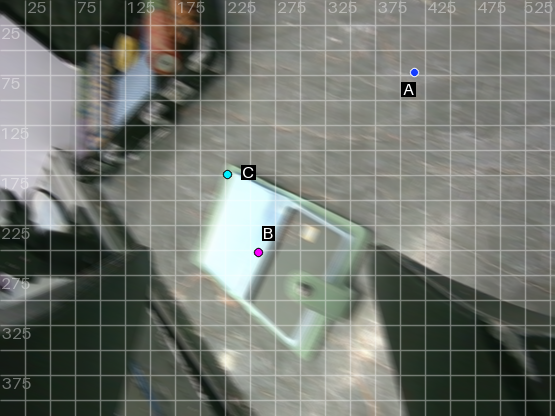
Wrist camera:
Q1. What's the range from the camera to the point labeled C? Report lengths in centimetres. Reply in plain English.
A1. The point labeled C lies at roughly 35.5 cm from the camera.

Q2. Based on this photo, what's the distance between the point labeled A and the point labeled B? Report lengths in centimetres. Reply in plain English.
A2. The vector from the point labeled A to the point labeled B has a length of 17.6 cm.

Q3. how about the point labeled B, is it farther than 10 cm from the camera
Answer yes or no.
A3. yes

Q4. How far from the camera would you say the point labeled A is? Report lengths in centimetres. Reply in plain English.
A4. The picture puts the point labeled A at a depth of 26.1 cm.

